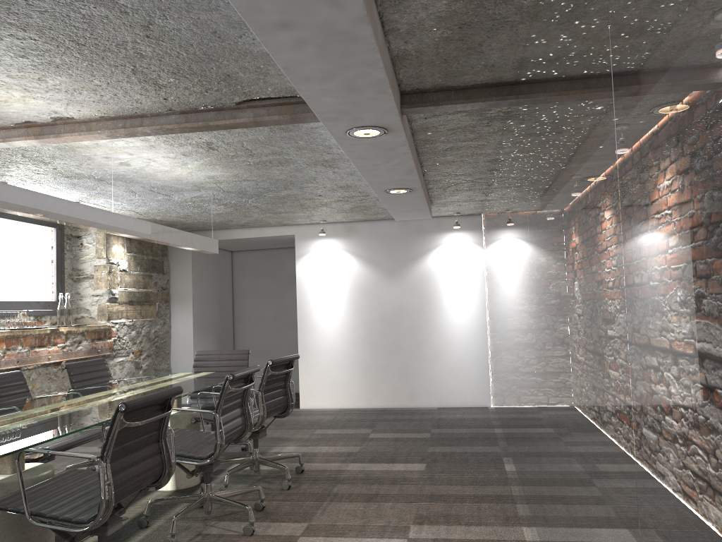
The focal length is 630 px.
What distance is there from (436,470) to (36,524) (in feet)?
8.99

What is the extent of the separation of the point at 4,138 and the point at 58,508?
1.97m

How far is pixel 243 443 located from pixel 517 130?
3.23m

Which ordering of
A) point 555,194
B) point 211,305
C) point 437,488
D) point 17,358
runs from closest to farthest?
point 555,194 → point 437,488 → point 17,358 → point 211,305

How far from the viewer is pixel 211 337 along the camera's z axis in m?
8.04

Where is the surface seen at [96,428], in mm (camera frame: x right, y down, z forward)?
(-1756, 1043, 4158)

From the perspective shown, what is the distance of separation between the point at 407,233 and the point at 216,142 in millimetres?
3764

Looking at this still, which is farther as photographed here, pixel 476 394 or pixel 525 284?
pixel 476 394

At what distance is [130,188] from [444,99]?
9.87 ft

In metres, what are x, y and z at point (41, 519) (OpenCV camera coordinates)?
(-1.16, 0.90, 2.27)

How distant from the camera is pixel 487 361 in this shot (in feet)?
22.8

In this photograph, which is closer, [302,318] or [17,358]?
[17,358]

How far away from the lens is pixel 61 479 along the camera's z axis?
8.66 feet

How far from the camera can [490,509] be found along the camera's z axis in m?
3.49

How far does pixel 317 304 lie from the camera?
23.9ft

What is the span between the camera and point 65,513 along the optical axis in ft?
7.53

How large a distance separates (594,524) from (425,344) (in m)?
5.55

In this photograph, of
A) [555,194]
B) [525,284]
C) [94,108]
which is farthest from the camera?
[94,108]

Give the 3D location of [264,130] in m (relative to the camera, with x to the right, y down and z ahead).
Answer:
(-0.54, -0.78, 3.48)

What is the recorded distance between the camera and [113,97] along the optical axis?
288 centimetres

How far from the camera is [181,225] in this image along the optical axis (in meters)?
7.09

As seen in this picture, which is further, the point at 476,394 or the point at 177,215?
the point at 476,394

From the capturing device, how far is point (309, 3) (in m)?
1.77
